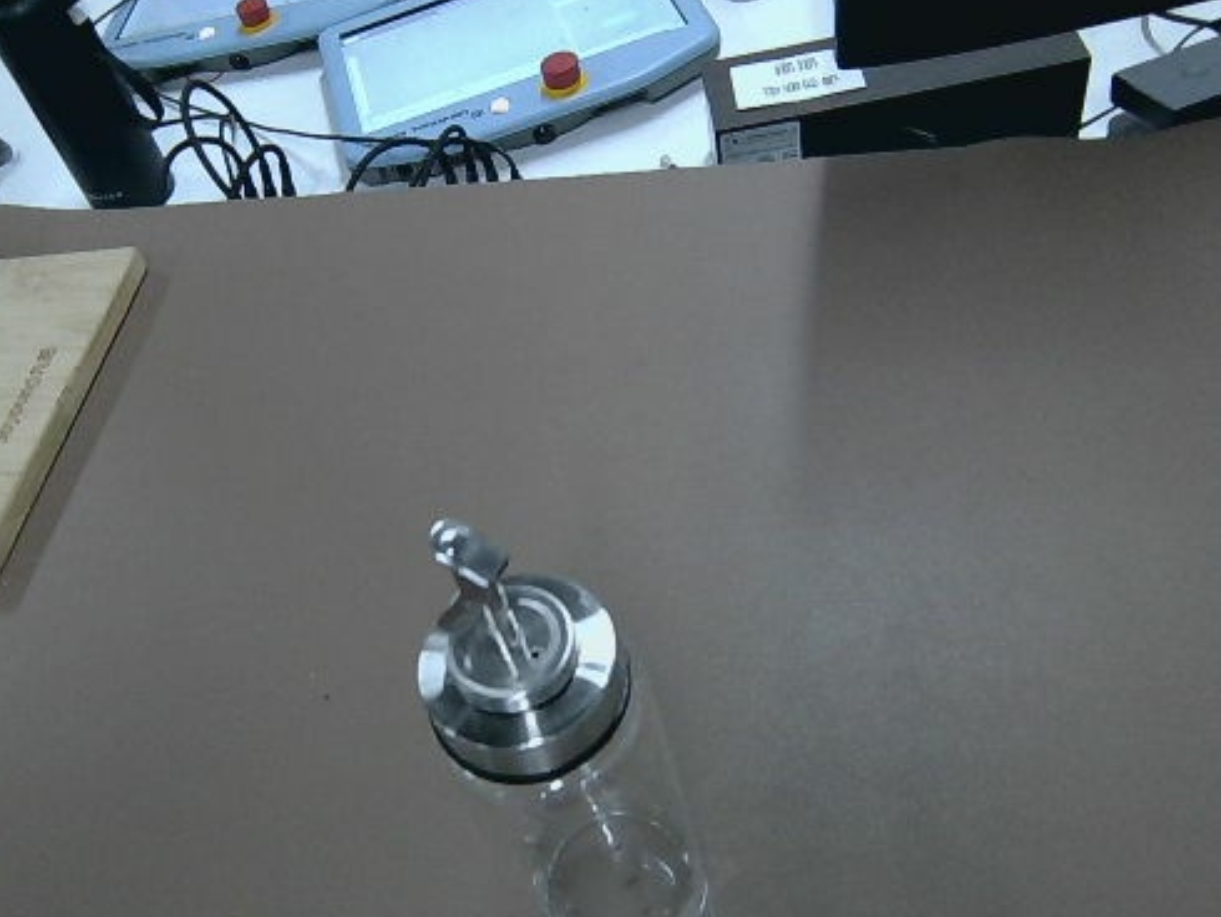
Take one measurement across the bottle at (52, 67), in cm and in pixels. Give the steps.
Physical span: about 6.8 cm
Opposite edges: (21, 87), (100, 39)
Span in the image = sqrt((100 - 21)^2 + (87 - 39)^2) = 92 px
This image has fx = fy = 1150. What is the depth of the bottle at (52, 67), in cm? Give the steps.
Depth = focal length * physical span / span in the image = 1150 * 6.8 / 92 = 85.0 cm
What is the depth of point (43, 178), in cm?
100.8
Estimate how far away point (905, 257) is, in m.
0.569
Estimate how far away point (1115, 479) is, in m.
0.468
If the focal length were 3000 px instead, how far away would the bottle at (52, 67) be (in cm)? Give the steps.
Depth = focal length * physical span / span in the image = 3000 * 6.8 / 92 = 221.7 cm
